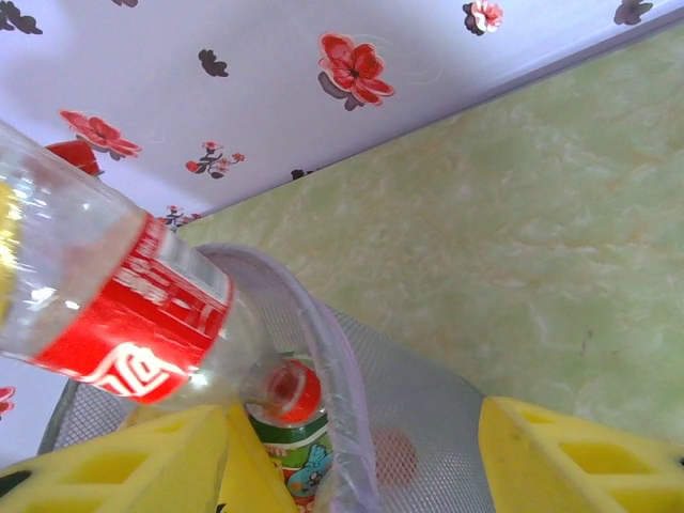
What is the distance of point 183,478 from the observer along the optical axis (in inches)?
2.79

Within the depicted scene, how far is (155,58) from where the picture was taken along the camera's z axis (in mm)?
513

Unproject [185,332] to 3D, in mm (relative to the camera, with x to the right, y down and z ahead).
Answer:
(-60, 28, 155)

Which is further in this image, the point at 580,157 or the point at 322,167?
the point at 322,167

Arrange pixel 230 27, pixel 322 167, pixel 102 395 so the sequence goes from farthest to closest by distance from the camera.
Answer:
pixel 322 167 → pixel 230 27 → pixel 102 395

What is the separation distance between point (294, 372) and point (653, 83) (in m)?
0.434

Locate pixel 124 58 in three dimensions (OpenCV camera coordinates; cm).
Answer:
(-27.7, -25.0, 51.6)

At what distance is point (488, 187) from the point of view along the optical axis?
46.7 cm

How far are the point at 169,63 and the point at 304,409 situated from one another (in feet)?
1.589

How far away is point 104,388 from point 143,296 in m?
0.042

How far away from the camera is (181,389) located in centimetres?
16.5

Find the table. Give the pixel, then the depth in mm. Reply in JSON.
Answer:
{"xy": [513, 214], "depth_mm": 437}

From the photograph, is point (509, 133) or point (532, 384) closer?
point (532, 384)

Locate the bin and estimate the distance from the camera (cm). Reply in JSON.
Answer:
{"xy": [340, 363], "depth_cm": 16.2}

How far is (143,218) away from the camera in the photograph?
15.2 cm

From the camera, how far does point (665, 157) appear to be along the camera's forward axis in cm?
36.7

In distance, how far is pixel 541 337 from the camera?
377mm

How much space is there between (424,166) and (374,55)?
0.481 feet

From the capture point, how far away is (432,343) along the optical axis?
0.440 metres
